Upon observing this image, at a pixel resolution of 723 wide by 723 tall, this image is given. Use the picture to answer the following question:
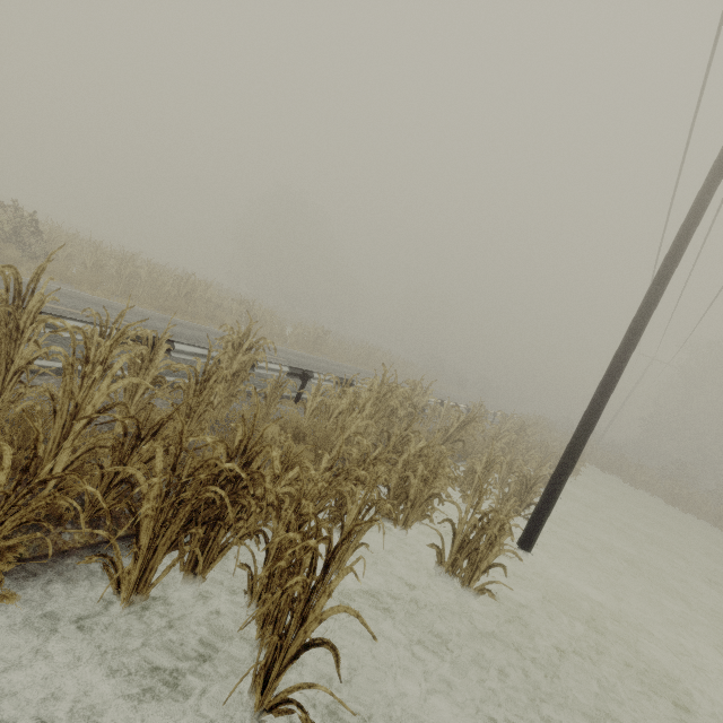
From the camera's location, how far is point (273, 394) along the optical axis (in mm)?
6941

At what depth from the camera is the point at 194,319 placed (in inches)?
666

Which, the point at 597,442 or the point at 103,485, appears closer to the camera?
the point at 103,485

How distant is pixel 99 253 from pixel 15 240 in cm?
286

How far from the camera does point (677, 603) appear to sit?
9383mm

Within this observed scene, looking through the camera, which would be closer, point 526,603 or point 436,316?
point 526,603

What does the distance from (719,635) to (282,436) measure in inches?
454

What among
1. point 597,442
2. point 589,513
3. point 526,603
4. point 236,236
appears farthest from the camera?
point 236,236

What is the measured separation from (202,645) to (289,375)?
676cm

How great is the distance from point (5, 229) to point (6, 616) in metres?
14.9

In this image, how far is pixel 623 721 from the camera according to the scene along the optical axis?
444cm

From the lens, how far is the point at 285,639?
8.57ft

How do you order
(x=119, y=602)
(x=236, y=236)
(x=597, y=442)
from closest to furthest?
1. (x=119, y=602)
2. (x=597, y=442)
3. (x=236, y=236)

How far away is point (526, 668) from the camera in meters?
4.61

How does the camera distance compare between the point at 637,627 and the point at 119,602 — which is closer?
the point at 119,602

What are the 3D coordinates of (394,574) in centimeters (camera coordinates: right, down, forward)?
(49, 312, 530)

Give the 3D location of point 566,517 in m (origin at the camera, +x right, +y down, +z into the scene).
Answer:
(7.41, 5.65, 13.06)

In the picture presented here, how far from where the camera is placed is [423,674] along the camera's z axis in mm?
3834

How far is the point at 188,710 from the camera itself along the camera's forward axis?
8.75ft
